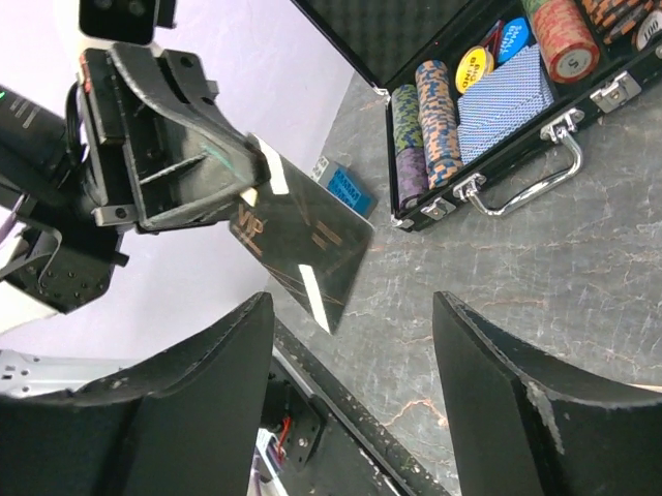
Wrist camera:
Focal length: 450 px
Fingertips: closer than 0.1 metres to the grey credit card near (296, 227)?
Yes.
